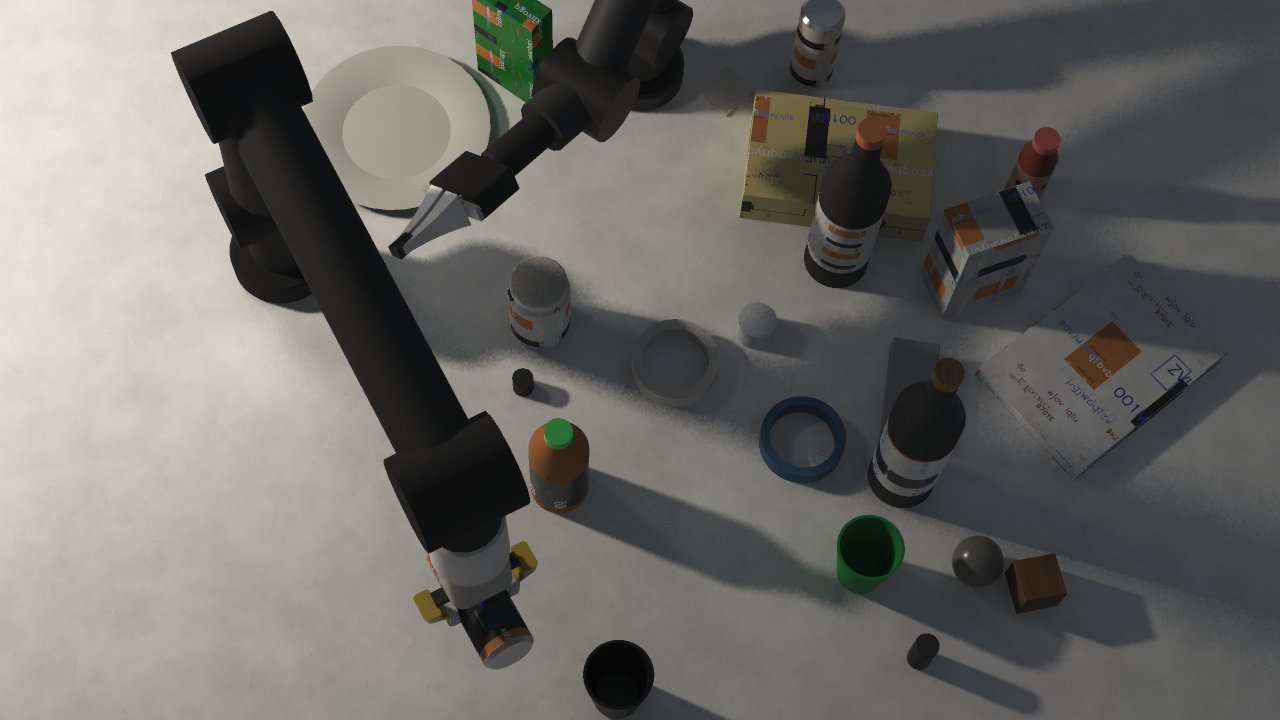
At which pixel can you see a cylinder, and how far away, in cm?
(756, 325), 216.7 cm

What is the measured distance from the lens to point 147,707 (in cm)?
200.4

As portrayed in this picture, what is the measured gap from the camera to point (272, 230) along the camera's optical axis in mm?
2056

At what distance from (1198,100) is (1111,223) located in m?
0.214

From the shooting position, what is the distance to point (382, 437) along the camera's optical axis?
83.98 inches

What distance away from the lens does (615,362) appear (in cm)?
217.9

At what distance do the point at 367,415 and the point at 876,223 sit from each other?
0.611 m

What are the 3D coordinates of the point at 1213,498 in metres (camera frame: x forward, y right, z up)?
(2.135, 0.647, -0.156)

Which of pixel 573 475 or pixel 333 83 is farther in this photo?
pixel 333 83

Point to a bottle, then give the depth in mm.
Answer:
(1037, 160), 2180 mm

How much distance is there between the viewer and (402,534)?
2089mm

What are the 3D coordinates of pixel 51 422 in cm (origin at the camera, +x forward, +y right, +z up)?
(212.8, -66.2, -7.0)

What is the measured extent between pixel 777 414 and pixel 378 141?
23.22 inches

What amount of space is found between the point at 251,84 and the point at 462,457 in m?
0.386

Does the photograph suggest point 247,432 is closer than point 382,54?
Yes

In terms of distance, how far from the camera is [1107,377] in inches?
85.34

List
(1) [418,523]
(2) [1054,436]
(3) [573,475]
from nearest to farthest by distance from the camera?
(1) [418,523] → (3) [573,475] → (2) [1054,436]

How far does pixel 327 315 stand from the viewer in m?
1.642

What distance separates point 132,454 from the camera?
2116mm
